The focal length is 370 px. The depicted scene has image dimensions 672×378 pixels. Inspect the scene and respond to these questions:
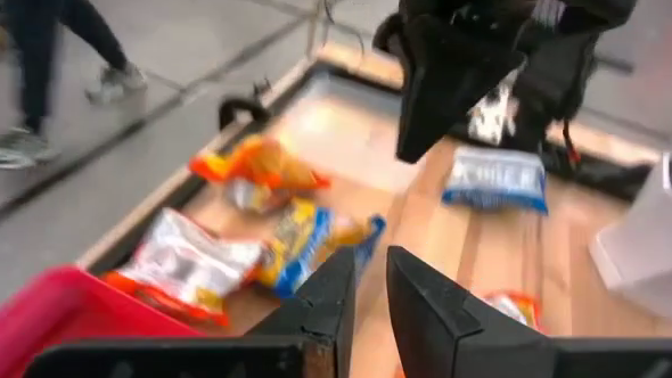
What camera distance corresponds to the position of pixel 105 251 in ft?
1.211

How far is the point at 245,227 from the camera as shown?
426 mm

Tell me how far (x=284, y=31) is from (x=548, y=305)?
2.831m

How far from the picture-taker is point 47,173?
5.110 feet

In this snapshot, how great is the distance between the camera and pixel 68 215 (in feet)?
4.664

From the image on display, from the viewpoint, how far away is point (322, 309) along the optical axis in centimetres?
6.7

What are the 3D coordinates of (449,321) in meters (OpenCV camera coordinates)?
(0.019, 0.023, 0.062)

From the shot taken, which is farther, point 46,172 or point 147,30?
point 147,30

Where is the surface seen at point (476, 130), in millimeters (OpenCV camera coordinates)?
(225, -94, 589)

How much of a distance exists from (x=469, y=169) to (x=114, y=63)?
212.5cm

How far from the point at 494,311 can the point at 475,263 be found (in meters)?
0.397

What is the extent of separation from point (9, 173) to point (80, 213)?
40.5 centimetres

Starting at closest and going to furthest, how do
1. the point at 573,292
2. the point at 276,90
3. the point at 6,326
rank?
the point at 6,326 → the point at 573,292 → the point at 276,90

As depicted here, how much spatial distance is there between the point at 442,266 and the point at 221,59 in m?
2.366

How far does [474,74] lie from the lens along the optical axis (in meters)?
0.201

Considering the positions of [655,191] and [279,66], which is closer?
[655,191]

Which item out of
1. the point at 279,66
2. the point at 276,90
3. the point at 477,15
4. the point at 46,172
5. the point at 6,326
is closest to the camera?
the point at 477,15

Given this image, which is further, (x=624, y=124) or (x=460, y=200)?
(x=624, y=124)

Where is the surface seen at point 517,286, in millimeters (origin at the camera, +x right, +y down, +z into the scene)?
(209, 112, 419)

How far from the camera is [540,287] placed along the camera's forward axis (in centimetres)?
42.1

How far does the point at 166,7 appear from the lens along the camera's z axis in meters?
2.851

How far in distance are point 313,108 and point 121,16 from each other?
2758 millimetres

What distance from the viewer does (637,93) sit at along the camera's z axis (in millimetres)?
2769
